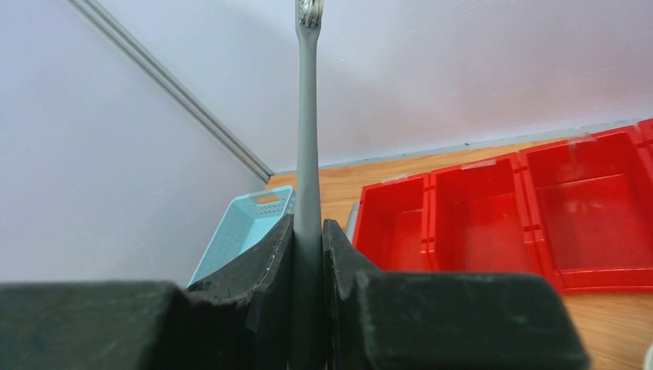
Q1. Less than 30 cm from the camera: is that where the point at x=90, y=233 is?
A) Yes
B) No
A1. B

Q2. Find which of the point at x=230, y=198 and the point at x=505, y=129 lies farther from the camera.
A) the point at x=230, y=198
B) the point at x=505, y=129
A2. A

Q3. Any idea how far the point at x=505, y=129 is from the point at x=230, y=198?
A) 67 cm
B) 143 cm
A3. A

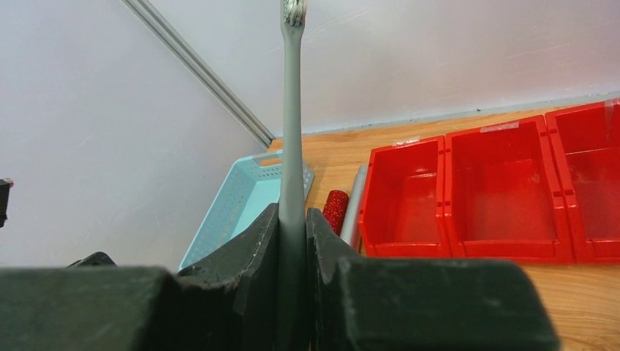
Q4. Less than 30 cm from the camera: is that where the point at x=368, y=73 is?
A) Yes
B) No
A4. B

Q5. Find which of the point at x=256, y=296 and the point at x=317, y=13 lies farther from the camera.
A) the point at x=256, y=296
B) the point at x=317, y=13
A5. B

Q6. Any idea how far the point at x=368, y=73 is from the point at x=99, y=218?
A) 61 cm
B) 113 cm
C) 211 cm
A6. A

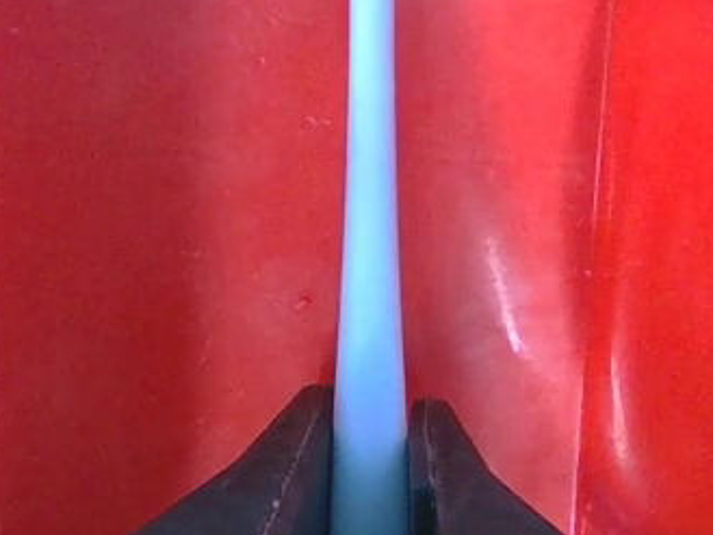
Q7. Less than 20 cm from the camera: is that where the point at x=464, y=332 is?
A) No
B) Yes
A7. B

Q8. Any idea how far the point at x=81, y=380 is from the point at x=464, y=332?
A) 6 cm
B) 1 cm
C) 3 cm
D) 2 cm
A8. A

